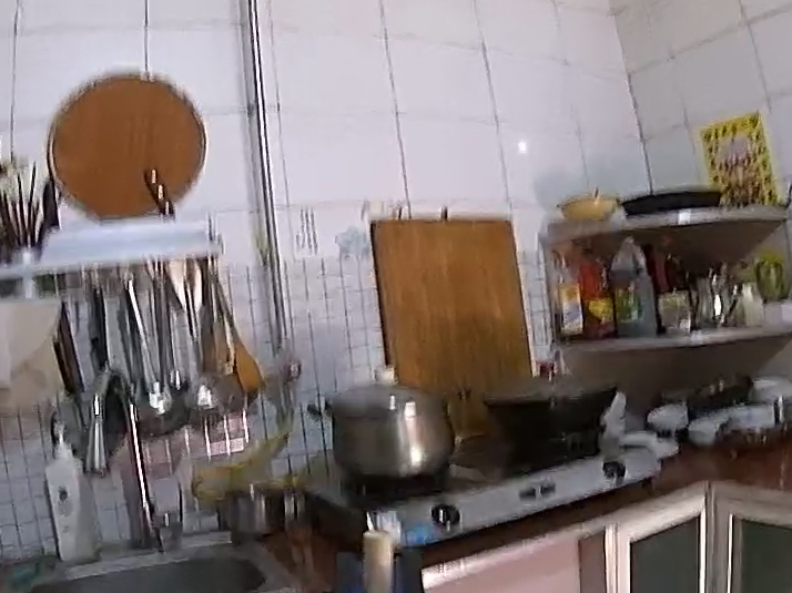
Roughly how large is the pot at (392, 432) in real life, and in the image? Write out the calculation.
Real size: about 23.0 cm
Edges: (332, 438), (449, 421)
Apparent size = sqrt((449 - 332)^2 + (438 - 421)^2) = 118 px
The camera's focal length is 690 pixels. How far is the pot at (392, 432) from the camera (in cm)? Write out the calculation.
Depth = focal length * real size / apparent size = 690 * 23.0 / 118 = 134.5 cm
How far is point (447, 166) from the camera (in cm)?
179.8
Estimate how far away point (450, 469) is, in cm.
140.9
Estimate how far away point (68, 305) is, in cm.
134.0
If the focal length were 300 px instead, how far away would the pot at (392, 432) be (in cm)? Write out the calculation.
Depth = focal length * real size / apparent size = 300 * 23.0 / 118 = 58.5 cm
